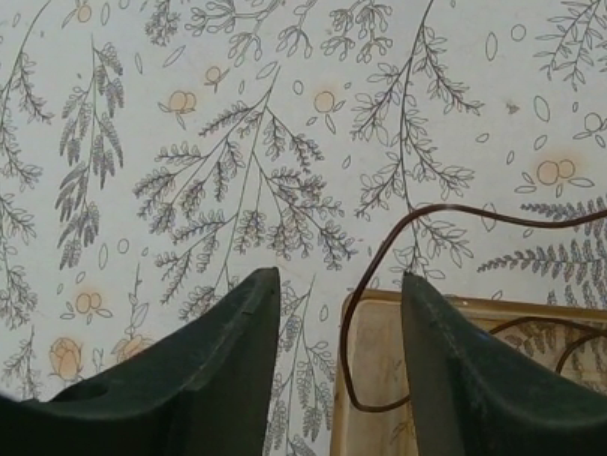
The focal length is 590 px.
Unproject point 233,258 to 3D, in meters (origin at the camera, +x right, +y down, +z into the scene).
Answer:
(-0.029, 0.013, 0.251)

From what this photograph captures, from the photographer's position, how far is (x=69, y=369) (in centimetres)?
27.3

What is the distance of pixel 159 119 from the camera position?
271mm

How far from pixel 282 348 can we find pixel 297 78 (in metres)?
0.113

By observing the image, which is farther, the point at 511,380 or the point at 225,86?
the point at 225,86

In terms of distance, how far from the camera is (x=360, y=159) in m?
0.237

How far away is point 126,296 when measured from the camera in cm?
26.7

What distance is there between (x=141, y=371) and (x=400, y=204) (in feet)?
0.522

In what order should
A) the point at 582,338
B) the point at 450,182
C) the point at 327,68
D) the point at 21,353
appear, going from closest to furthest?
the point at 582,338, the point at 450,182, the point at 327,68, the point at 21,353

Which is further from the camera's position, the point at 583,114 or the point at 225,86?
the point at 225,86

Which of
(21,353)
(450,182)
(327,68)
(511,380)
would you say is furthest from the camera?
(21,353)

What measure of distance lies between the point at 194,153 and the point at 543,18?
0.155 meters

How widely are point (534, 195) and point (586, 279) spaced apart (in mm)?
35

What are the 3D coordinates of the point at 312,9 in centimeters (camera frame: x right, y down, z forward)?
(0.4, -9.4, 25.1)

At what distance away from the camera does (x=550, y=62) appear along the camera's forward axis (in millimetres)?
215

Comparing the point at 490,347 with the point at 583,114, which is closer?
the point at 490,347

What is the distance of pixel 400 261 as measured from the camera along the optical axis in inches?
8.93

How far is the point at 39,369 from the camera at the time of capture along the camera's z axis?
0.913 ft

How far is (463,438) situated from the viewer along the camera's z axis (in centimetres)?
6.6

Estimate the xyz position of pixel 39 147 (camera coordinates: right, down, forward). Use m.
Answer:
(-0.127, -0.039, 0.292)

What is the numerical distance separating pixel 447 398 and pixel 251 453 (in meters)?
0.041

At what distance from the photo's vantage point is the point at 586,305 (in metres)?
0.203

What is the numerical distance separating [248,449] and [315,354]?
0.449ft
